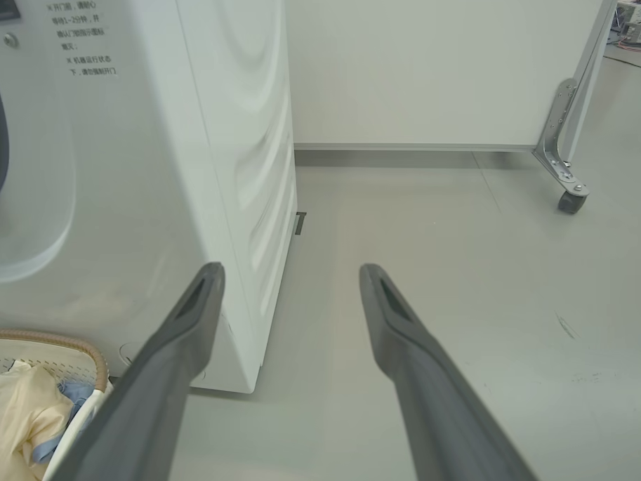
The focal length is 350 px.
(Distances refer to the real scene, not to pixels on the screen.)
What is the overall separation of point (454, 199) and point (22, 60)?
0.793 m

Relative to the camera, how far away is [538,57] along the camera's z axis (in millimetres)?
733

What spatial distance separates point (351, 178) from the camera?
2.946 feet

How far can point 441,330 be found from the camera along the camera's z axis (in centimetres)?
55.1

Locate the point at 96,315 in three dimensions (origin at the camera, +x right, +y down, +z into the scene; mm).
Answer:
(-238, 81, 340)

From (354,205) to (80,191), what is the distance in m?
0.630

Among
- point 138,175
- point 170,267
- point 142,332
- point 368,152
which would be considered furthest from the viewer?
point 368,152

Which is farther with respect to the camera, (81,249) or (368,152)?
(368,152)

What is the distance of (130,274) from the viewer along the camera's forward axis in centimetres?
29.2

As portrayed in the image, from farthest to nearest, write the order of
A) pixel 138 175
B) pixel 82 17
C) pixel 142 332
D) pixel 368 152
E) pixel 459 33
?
pixel 368 152, pixel 459 33, pixel 142 332, pixel 138 175, pixel 82 17

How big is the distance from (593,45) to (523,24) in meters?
0.158

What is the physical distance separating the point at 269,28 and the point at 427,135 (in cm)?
50.3

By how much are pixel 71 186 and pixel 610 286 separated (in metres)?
0.780

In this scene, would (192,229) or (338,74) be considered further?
(338,74)

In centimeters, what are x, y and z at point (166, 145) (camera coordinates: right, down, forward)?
(-9.8, -6.1, 20.9)

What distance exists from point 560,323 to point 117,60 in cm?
65.3

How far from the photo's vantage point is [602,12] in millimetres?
687

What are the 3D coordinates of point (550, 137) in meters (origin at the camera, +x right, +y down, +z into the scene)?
(0.516, -0.233, 0.831)

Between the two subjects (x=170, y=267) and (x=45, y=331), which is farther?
(x=45, y=331)

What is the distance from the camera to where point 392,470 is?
0.404 meters

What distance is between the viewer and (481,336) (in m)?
0.544

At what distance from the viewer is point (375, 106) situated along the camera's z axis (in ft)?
2.596

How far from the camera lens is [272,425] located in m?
0.436
